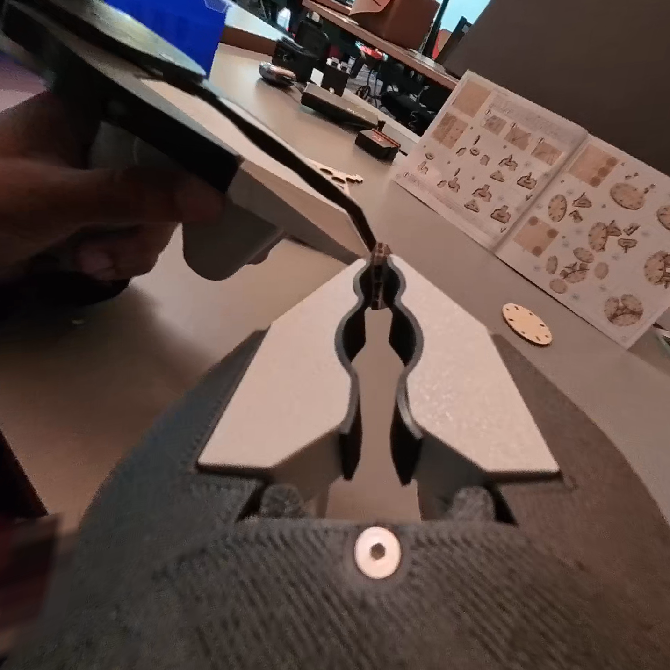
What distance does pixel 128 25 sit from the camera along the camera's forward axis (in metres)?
0.15

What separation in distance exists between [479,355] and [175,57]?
17.1 cm

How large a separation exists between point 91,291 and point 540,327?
34.9 centimetres

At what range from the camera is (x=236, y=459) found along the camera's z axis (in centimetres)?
7.1

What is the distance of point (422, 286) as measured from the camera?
109mm

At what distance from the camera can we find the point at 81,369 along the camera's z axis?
0.600 feet

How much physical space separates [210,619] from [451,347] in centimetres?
6.4

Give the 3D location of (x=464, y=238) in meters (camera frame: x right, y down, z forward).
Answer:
(0.162, -0.121, 0.437)

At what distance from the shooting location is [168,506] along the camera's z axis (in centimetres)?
6.6

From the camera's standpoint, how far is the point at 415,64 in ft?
5.27

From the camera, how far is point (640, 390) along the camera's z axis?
0.33 meters

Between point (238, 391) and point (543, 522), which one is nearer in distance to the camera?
point (543, 522)

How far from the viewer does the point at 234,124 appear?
0.468 ft

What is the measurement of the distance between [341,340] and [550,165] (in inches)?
17.15

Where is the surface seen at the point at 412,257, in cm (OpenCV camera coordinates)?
(7.9, -8.0, 36.1)

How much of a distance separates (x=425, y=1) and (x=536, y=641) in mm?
2682

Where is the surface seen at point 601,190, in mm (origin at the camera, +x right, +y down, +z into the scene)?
(297, -161, 369)

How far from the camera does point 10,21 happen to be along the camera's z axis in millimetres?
109

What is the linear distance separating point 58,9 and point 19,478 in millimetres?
154
